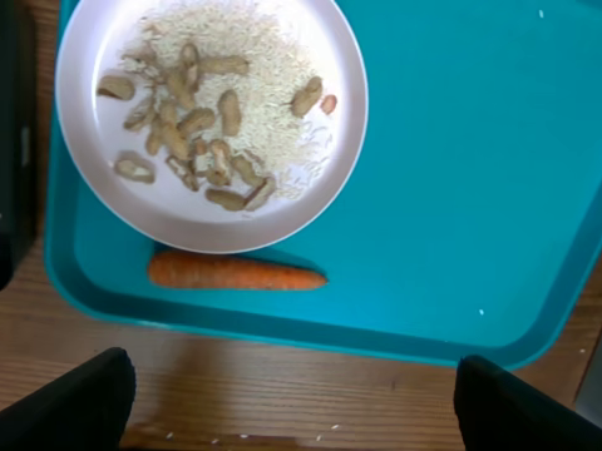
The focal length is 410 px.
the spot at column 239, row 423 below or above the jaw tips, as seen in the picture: Below
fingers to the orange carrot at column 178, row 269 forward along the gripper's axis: 6 in
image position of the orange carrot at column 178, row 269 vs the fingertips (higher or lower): Higher
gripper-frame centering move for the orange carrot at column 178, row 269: 3 in to the left, then 3 in down
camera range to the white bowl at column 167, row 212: 11 in
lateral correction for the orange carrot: Left
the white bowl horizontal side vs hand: Left
